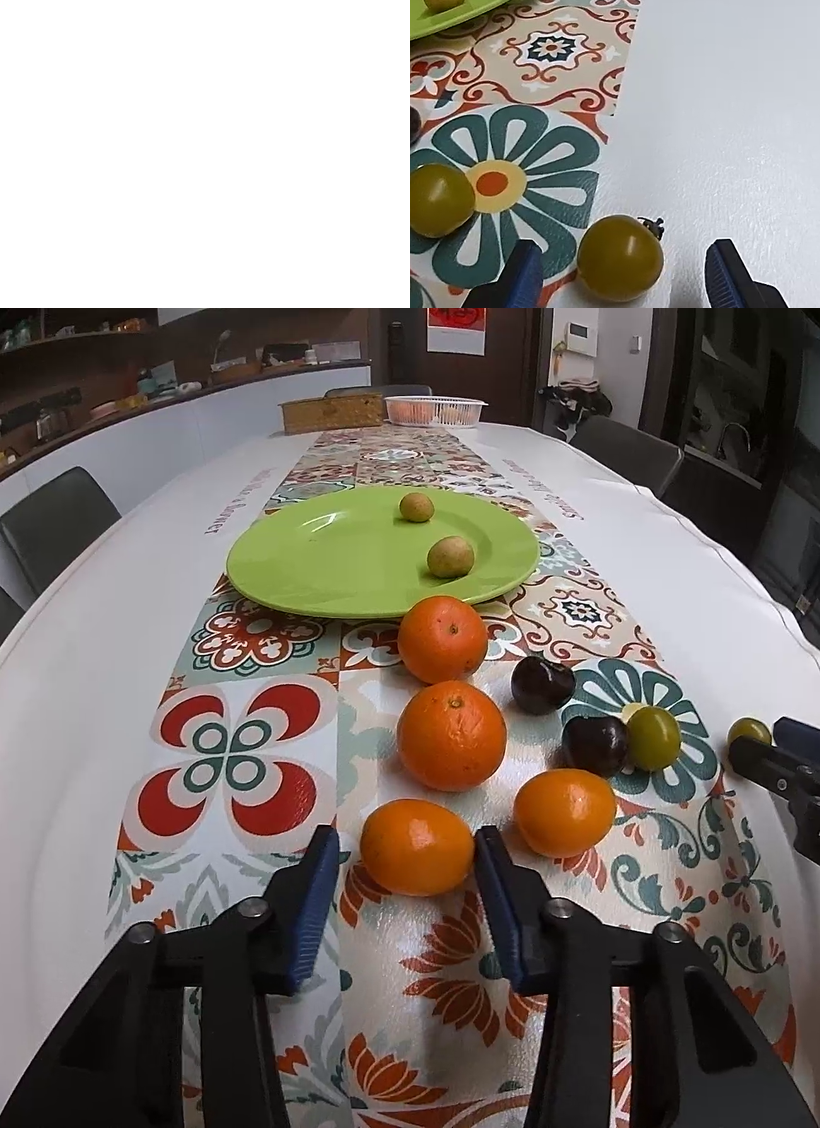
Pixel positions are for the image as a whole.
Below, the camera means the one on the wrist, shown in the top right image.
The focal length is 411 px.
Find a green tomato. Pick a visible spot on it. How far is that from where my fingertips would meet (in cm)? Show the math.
Where the fingertips would meet: pixel (627, 251), depth ~ 12.9 cm
Green tomato: pixel (620, 257), depth ~ 11.9 cm
Forward = object depth - fingertip depth = 11.9 - 12.9 = -1.0 cm
Right of the fingertips ~ -0.2 cm
Down from the fingertips ~ -0.1 cm
Total distance = sqrt(forward**2 + right**2 + down**2) = sqrt((-1.0)**2 + (-0.2)**2 + (-0.1)**2) = 1.0 cm
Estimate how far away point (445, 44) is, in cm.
22.6
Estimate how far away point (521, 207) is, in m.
0.155
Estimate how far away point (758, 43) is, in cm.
22.3
